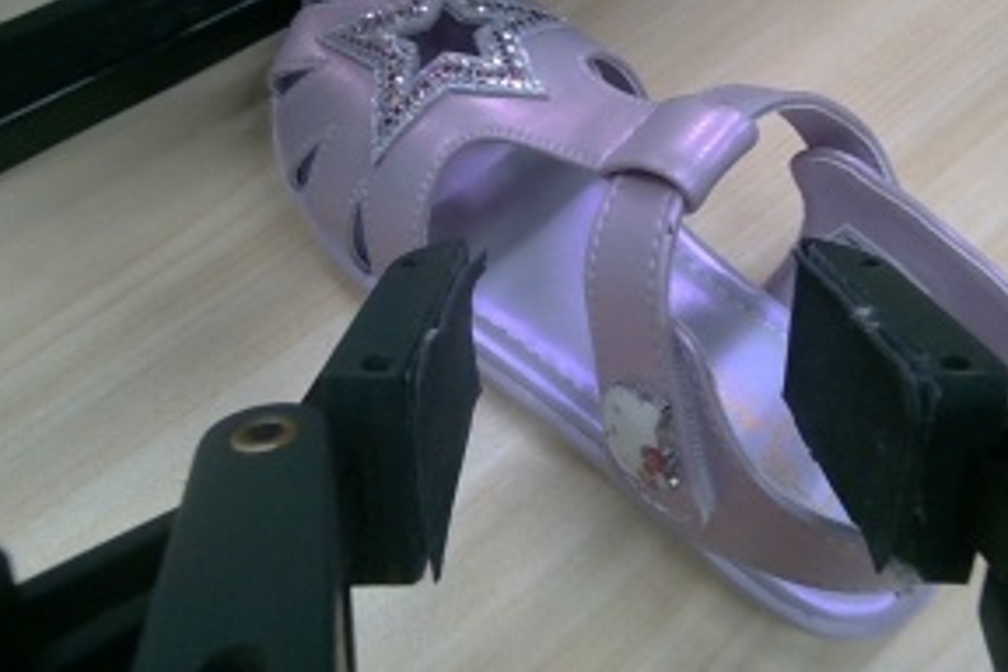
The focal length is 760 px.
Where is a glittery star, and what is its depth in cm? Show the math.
Pixel: (439, 43)
Edges: (377, 83), (540, 11)
Span in the image = sqrt((540 - 377)^2 + (83 - 11)^2) = 178 px
Actual span ≈ 3.5 cm
Depth = focal length * actual span / span in the image = 760 * 3.5 / 178 = 14.9 cm
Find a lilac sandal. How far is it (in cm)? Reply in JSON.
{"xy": [474, 131], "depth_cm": 13.4}
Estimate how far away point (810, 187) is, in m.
0.128
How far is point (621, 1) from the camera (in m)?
0.216
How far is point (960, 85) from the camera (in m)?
0.213
